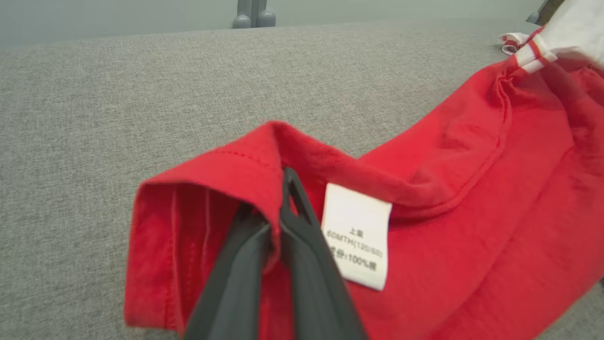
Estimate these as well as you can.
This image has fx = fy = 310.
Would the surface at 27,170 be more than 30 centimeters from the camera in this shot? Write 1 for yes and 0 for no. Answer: 0
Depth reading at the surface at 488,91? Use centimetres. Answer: 24.8 centimeters.
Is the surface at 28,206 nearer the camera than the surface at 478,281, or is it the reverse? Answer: The surface at 28,206.
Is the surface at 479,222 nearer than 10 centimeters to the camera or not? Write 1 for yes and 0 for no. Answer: 0
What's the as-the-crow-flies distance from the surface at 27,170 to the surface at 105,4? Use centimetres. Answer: 41.2 centimeters.
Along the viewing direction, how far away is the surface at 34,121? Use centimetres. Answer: 15.3 centimeters.
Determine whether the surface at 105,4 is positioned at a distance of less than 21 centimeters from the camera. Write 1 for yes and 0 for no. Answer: 0
